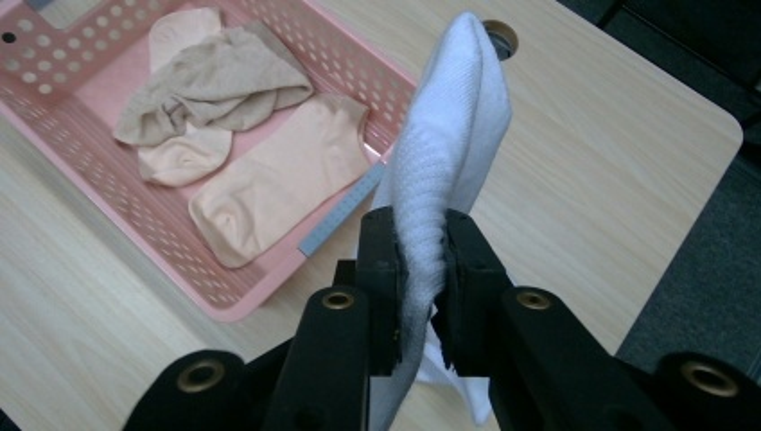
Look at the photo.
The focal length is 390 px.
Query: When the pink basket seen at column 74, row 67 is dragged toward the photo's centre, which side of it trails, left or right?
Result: left
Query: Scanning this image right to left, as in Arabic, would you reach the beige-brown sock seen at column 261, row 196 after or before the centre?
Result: after
